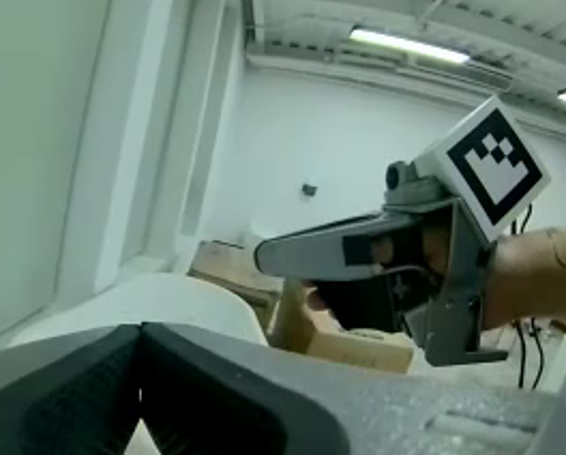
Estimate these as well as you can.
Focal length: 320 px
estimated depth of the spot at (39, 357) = 0.07 metres
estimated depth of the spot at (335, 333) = 1.75 metres
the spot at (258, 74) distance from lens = 4.15 metres
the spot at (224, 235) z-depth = 4.44 metres
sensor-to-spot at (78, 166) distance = 0.99 metres
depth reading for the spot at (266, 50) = 4.07 metres
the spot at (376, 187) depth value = 4.71 metres
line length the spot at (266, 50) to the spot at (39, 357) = 4.65 metres
